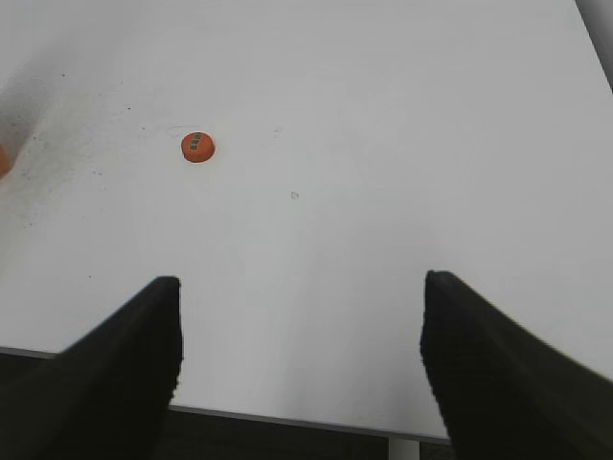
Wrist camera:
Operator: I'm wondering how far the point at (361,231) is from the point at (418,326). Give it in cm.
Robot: Approx. 8.9 centimetres
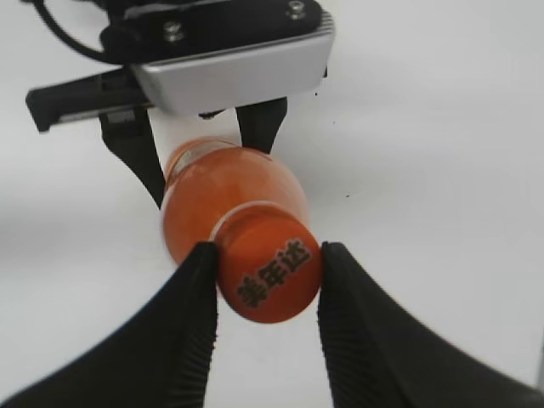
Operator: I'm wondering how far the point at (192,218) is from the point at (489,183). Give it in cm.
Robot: Approx. 36.9 centimetres
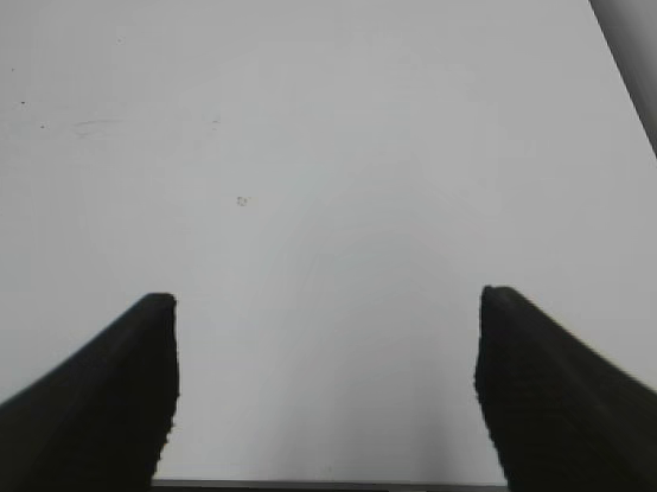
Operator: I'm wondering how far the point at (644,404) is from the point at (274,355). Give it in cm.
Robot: Approx. 28.4 centimetres
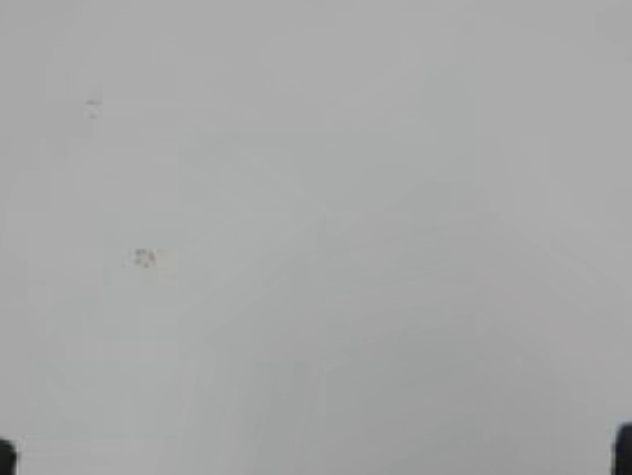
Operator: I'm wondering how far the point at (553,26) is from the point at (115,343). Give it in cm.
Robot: Approx. 23.6 centimetres
